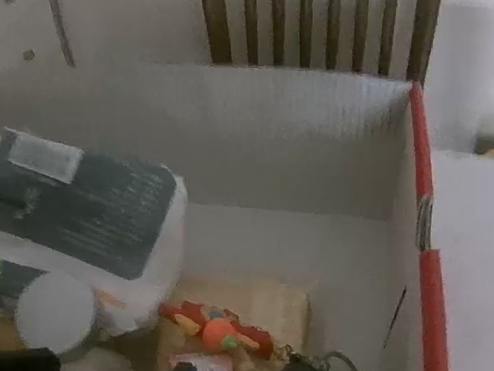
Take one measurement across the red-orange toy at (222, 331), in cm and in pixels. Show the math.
True size: about 5.4 cm
Edges: (163, 317), (273, 344)
Size in pixels = sqrt((273 - 163)^2 + (344 - 317)^2) = 113 px
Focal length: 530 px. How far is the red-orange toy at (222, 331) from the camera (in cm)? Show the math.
Distance = focal length * true size / size in pixels = 530 * 5.4 / 113 = 25.3 cm
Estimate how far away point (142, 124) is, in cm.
31.3
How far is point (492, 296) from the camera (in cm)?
29.8
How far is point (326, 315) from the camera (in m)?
0.298
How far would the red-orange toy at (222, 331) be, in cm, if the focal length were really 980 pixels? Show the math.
Distance = focal length * true size / size in pixels = 980 * 5.4 / 113 = 46.8 cm
